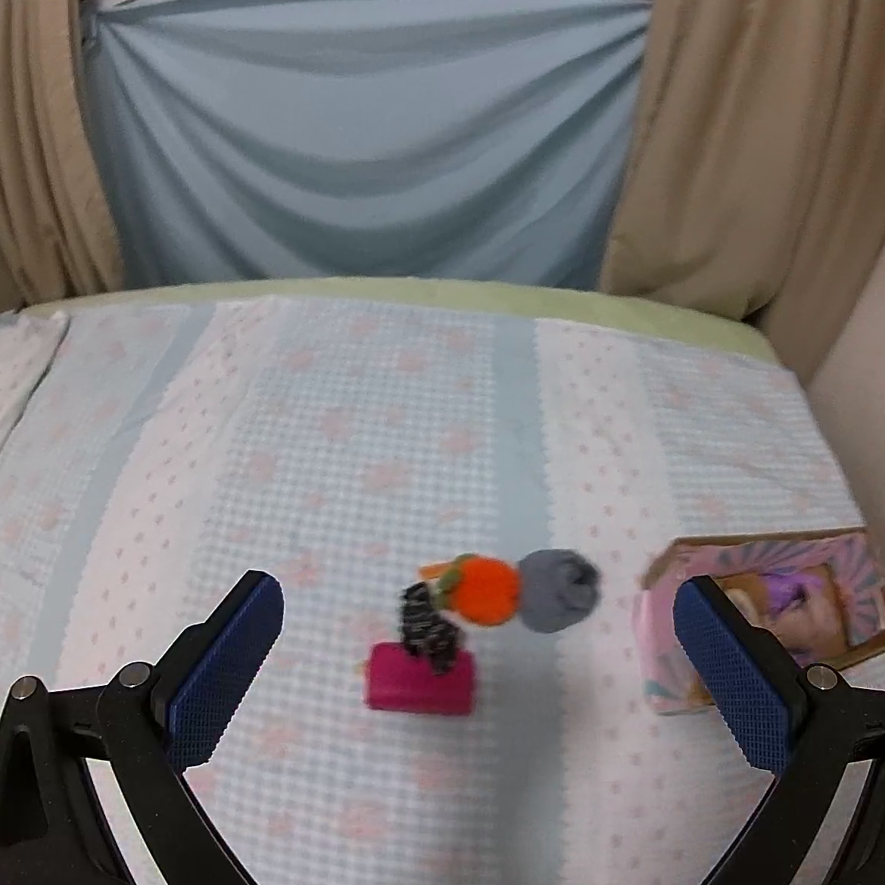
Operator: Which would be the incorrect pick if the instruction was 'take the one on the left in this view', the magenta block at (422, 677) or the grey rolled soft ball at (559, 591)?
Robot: The grey rolled soft ball
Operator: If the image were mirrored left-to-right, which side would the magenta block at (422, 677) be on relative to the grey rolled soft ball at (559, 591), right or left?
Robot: Right
